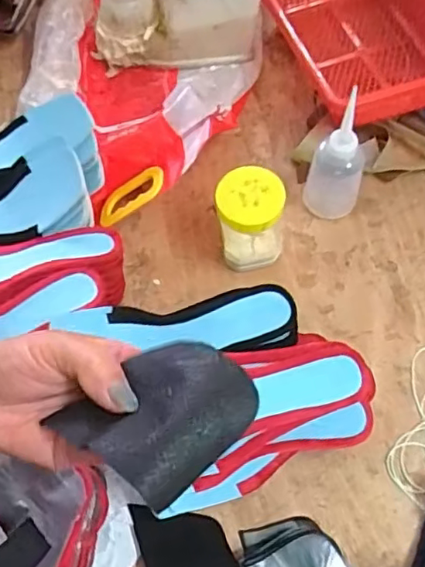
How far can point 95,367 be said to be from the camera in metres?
0.302

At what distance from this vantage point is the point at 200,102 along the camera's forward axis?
0.671 metres

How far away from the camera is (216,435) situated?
27.5 cm

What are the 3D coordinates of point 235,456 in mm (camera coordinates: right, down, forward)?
(22, 166, 559)

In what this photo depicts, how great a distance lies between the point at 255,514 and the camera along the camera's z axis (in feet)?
1.916

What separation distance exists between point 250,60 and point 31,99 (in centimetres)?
30.6

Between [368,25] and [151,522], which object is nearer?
[151,522]

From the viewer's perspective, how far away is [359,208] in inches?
28.54

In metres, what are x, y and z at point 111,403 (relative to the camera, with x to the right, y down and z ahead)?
(-0.052, 0.061, 0.298)

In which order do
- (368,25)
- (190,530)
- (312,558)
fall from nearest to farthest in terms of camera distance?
(312,558) < (190,530) < (368,25)

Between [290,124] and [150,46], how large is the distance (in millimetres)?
215

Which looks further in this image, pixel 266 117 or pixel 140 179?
pixel 266 117

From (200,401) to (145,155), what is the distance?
0.468m

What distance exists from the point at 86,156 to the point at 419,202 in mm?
405

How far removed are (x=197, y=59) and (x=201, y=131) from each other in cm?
22.1

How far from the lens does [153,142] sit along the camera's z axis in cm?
68.9

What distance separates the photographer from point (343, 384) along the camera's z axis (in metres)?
0.566

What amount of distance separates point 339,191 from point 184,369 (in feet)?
1.577

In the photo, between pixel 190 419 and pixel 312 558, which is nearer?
pixel 190 419

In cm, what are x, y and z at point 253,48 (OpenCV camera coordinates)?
(5.7, -32.7, 82.0)

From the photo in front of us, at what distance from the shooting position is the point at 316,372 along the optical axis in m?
0.562

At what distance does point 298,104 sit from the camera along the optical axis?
798 millimetres

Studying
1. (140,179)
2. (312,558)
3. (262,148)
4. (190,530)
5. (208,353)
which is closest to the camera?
(208,353)
